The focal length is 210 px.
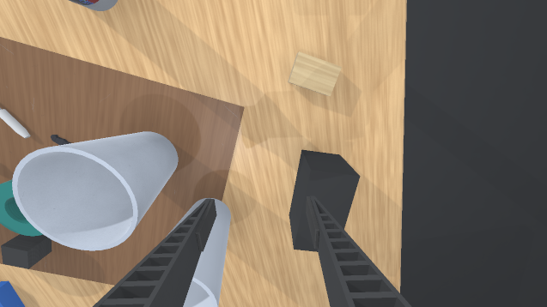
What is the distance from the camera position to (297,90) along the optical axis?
199 mm

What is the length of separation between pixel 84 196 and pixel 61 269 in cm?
18.8

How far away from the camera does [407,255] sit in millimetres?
1220

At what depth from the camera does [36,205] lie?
141mm

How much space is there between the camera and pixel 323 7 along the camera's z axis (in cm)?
17.7

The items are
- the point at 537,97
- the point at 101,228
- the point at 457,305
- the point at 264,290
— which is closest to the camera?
the point at 101,228

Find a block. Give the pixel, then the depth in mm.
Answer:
[314, 74], 181 mm

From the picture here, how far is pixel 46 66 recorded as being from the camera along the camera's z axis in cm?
18.9

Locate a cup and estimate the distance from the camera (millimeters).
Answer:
(91, 191), 175 millimeters

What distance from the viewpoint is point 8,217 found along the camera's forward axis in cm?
21.8

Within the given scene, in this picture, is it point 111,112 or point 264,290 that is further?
point 264,290

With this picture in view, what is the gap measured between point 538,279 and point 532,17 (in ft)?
5.000

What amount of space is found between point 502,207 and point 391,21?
1.520m

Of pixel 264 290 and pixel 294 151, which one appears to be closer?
pixel 294 151

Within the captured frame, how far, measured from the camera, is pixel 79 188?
0.550 ft

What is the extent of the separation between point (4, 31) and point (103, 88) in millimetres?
87

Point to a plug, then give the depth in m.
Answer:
[13,123], 0.200 m

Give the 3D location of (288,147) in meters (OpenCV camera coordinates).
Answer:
(0.015, -0.007, 0.217)

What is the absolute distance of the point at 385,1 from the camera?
0.176 m

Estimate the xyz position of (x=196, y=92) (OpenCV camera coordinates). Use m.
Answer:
(-0.073, -0.058, 0.199)
